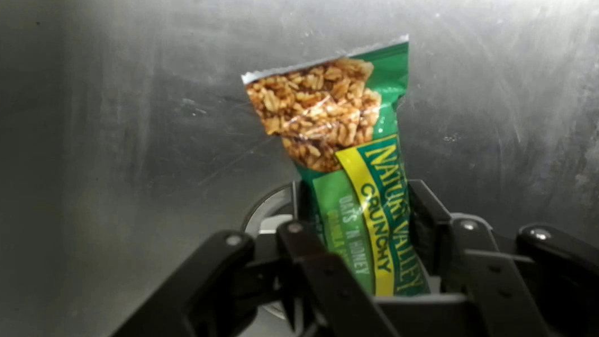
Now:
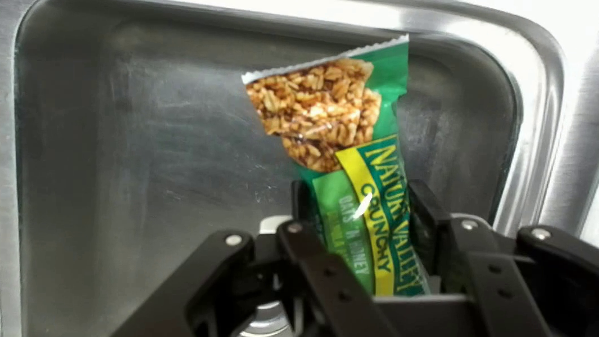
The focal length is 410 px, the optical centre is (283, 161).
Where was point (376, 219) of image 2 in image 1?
moved
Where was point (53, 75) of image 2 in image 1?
out of view
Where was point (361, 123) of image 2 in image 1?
moved
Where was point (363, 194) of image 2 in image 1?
moved
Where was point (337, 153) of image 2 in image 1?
moved
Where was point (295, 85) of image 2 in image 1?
moved
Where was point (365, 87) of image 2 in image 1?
moved
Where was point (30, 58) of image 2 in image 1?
out of view
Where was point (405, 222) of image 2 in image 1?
moved
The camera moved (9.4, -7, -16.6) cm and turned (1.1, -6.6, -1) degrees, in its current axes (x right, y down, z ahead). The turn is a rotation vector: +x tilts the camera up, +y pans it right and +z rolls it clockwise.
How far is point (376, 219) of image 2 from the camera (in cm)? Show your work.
In image 1: it moved, so can't triangulate
Depth by eye ≈ 15.3 cm
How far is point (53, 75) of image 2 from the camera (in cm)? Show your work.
In image 1: out of view, so can't triangulate
Depth by eye ≈ 34.4 cm
